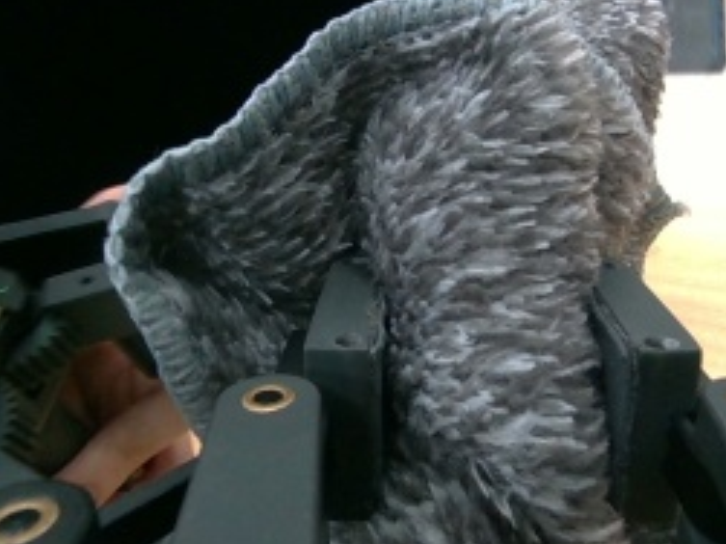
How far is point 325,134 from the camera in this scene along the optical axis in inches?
3.53

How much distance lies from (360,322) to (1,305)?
0.379 ft

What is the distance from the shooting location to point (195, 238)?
0.318 feet

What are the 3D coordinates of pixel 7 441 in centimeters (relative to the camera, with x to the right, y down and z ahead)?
(-7.8, 3.7, 14.8)

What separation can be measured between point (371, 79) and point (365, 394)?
0.139ft

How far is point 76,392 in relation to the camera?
193 millimetres

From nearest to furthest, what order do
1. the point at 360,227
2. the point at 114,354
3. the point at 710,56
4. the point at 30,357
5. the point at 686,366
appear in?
the point at 686,366
the point at 360,227
the point at 30,357
the point at 114,354
the point at 710,56

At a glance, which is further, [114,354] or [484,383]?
[114,354]

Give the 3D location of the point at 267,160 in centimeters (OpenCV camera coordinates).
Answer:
(-1.3, -1.6, 9.0)

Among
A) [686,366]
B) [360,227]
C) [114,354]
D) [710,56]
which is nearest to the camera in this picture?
[686,366]

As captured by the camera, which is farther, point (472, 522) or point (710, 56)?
point (710, 56)

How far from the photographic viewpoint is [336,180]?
0.092m

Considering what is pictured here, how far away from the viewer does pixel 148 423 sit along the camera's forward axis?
0.199 metres

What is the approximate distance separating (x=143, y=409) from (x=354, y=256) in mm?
131

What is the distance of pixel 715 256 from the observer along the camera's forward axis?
0.317m

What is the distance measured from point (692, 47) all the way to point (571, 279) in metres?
1.877

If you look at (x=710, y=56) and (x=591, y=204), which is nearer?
(x=591, y=204)

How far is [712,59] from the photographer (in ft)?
5.427

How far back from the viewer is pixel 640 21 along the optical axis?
9.2cm

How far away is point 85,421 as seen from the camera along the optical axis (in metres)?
0.197

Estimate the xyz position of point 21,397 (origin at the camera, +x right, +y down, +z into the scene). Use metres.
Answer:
(-0.080, 0.030, 0.156)

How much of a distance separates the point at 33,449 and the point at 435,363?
0.398 feet
